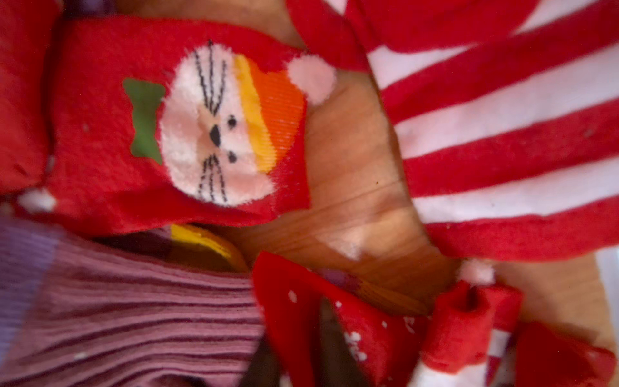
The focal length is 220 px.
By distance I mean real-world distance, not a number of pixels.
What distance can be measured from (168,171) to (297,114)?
58mm

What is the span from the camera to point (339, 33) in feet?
0.249

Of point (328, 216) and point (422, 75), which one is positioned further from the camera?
point (328, 216)

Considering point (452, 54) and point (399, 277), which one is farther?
point (399, 277)

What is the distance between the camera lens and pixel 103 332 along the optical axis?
0.086 meters

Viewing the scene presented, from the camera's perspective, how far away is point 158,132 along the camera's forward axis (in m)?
0.088

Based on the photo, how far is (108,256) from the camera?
3.27 inches

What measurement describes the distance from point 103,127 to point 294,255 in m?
0.096

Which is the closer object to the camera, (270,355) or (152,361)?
(270,355)

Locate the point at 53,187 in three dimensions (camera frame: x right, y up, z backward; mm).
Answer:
(-91, 0, -79)

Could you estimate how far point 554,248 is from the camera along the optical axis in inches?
3.10

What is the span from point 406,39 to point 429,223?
6.9cm

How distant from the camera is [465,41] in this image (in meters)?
0.068

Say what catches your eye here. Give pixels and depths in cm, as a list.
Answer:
- purple sock (134, 318): 8.9 cm
- red sock (294, 302): 8.4 cm

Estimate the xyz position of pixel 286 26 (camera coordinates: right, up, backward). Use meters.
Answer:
(-0.007, 0.063, -0.091)

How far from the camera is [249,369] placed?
0.061m

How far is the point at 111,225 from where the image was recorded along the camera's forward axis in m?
0.086

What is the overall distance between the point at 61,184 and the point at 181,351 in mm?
82
